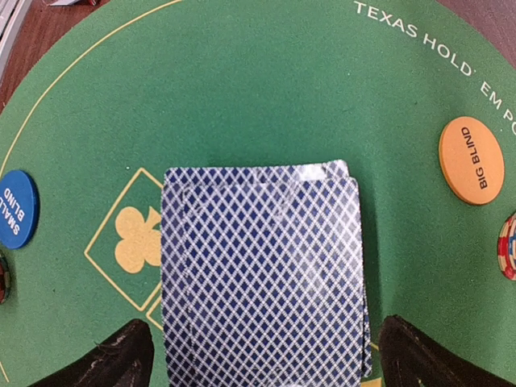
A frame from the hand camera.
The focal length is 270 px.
To get the blue button at <24, 227> centred in the shot as soon as possible, should the camera turn right or left?
Options: left | right
=> left
What sign is the blue button at <24, 227>'s horizontal offset from centre if rightward counts as positive, positive or negative?
Options: negative | positive
=> negative
If the next step is backing off from the orange button at <470, 152>, which way, left or right in the camera image, should the gripper head?
Options: left | right
=> left
